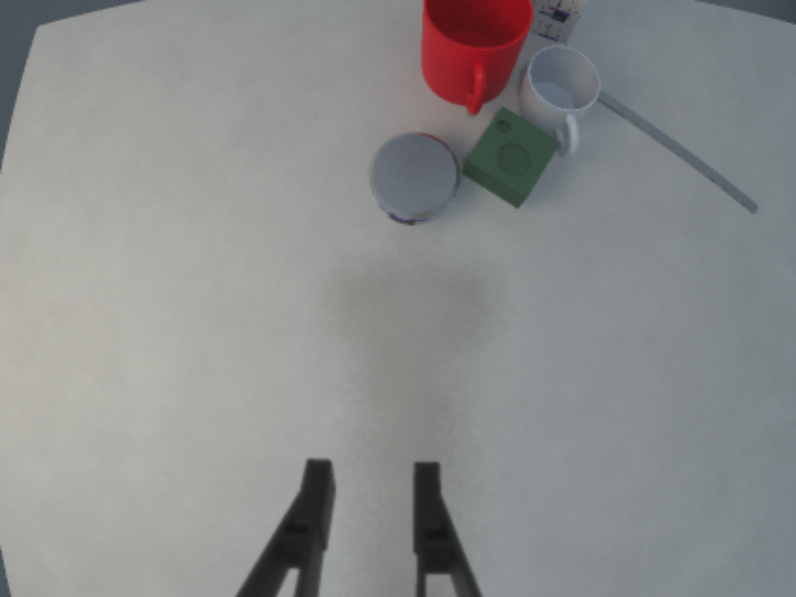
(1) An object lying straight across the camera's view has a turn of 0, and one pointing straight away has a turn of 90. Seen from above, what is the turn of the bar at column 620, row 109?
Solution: approx. 33 deg
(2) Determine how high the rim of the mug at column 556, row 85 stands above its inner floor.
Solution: approx. 6.5 cm
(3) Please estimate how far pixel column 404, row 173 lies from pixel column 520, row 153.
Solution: approx. 11.1 cm
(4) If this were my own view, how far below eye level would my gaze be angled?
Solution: approx. 85 deg
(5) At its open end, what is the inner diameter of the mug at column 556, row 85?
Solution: approx. 6.9 cm
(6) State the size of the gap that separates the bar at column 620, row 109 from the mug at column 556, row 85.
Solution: approx. 1.1 cm
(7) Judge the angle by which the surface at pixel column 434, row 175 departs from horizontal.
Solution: approx. 0 deg
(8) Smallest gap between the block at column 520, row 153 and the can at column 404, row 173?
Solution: approx. 0.6 cm
